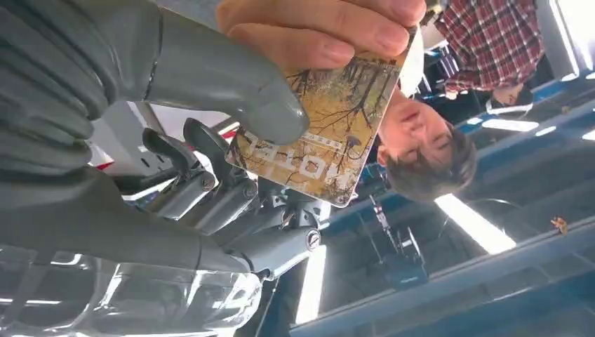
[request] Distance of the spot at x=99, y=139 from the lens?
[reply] The depth of the spot at x=99, y=139 is 1225 mm.
